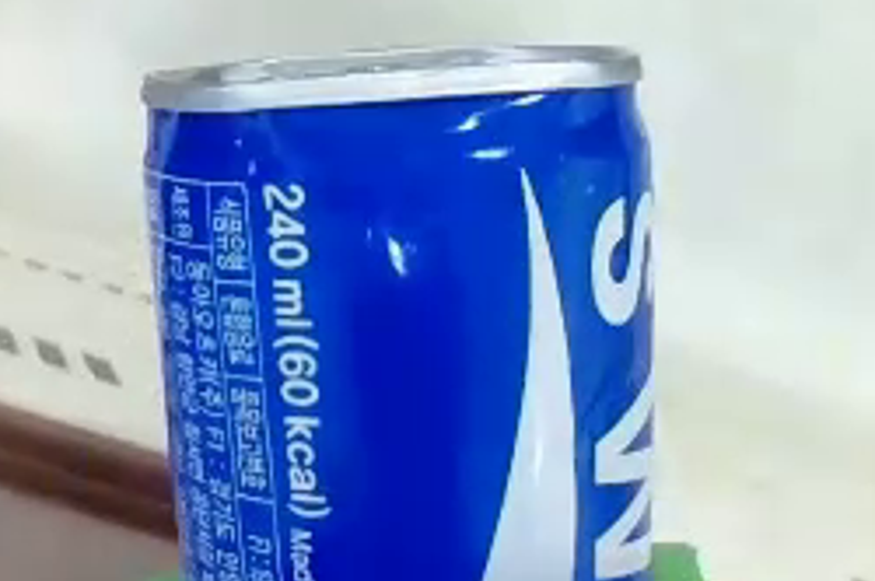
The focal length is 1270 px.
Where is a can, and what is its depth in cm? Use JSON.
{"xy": [400, 526], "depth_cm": 11.0}
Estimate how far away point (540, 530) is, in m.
0.112
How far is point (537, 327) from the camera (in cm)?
10.8
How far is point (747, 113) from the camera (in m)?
0.407
